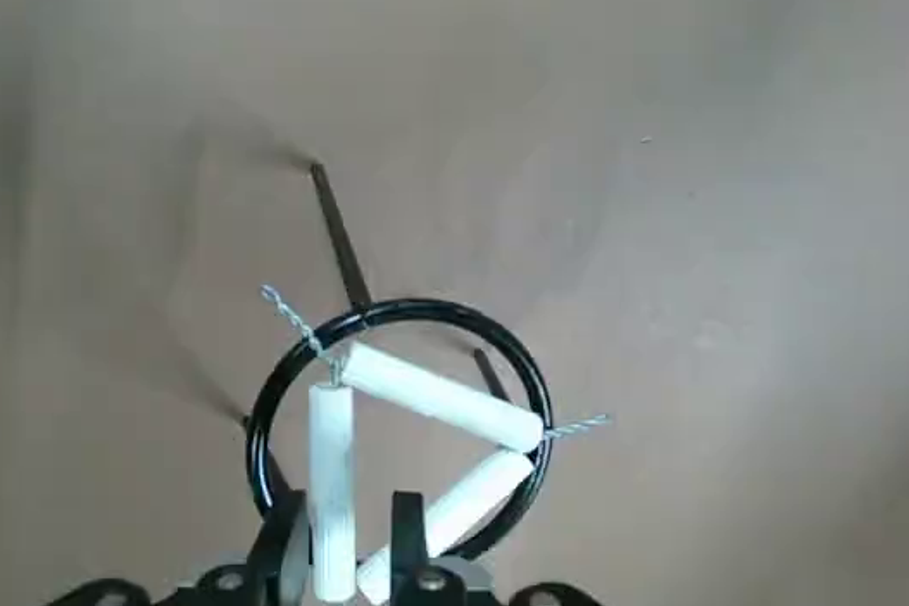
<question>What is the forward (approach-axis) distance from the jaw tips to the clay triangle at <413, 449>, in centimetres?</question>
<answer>16.0 cm</answer>
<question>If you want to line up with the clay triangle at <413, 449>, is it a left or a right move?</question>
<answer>right</answer>
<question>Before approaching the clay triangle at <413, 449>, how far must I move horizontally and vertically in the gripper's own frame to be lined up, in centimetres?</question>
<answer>1.8 cm to the right, 3.5 cm down</answer>
